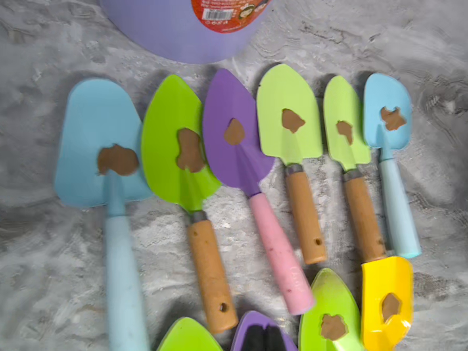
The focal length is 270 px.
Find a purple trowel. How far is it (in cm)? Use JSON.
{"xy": [240, 164], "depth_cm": 25.2}
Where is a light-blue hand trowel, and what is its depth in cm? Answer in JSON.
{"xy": [100, 177], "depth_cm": 21.4}
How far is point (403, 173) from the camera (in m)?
0.33
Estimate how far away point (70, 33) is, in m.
0.22
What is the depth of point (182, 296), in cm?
22.4
